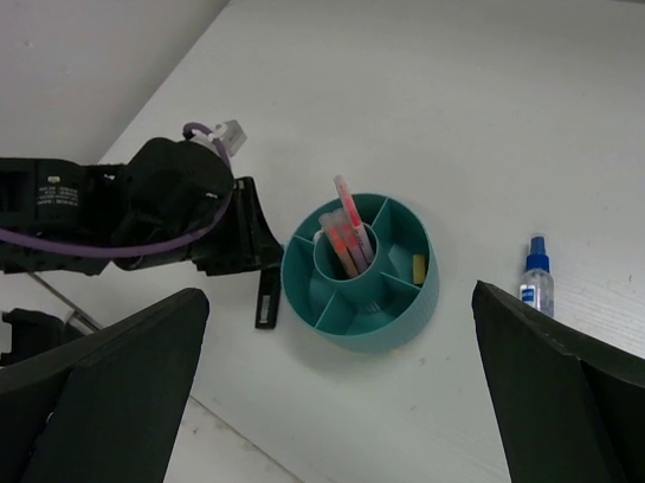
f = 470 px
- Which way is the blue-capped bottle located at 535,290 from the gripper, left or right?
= right
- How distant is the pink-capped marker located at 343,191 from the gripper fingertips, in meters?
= 0.260
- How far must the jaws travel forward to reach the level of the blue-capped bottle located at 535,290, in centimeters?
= 16.5
